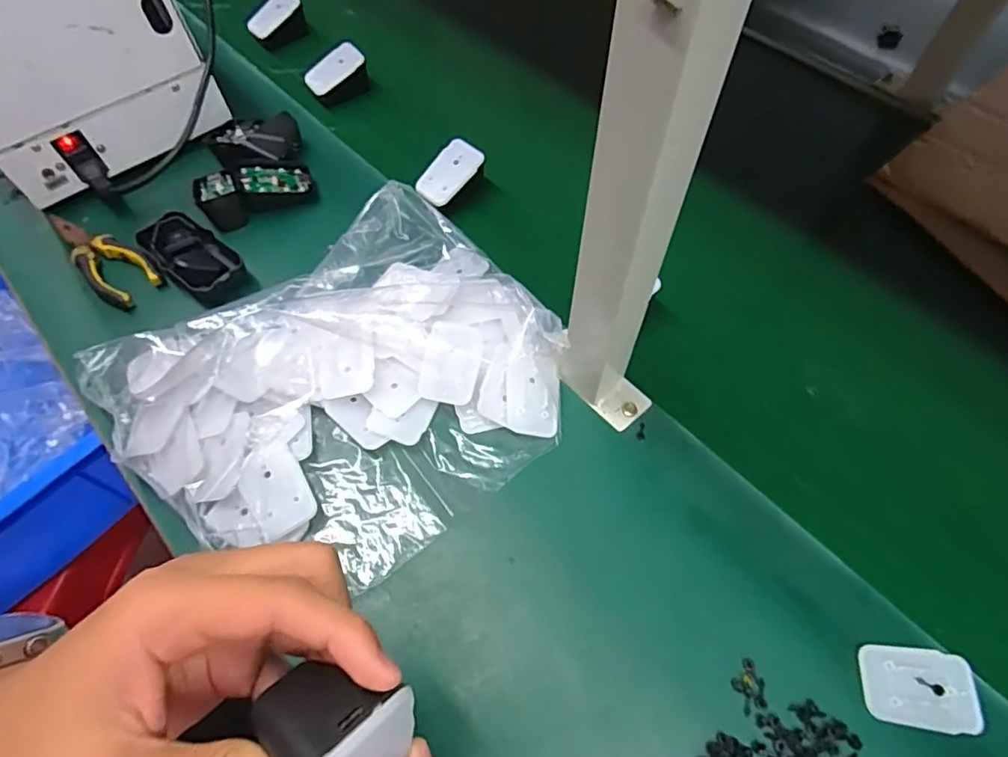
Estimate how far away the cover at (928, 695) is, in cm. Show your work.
Edges: (861, 684), (978, 694)
Real span across the view ≈ 7.3 cm
Span in the image = sqrt((978 - 861)^2 + (694 - 684)^2) = 117 px
Focal length ≈ 570 px
Distance = focal length * real span / span in the image = 570 * 7.3 / 117 = 35.6 cm
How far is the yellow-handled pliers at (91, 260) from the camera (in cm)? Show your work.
Edges: (49, 213), (128, 311)
Real span across the view ≈ 11.9 cm
Span in the image = sqrt((128 - 49)^2 + (311 - 213)^2) = 126 px
Distance = focal length * real span / span in the image = 570 * 11.9 / 126 = 53.8 cm
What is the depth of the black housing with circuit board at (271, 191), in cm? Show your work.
Edges: (242, 190), (314, 180)
Real span across the view ≈ 7.3 cm
Span in the image = sqrt((314 - 242)^2 + (190 - 180)^2) = 73 px
Distance = focal length * real span / span in the image = 570 * 7.3 / 73 = 57.0 cm
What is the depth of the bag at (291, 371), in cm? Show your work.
Edges: (163, 501), (536, 296)
Real span across the view ≈ 33.4 cm
Span in the image = sqrt((536 - 163)^2 + (501 - 296)^2) = 426 px
Distance = focal length * real span / span in the image = 570 * 33.4 / 426 = 44.7 cm
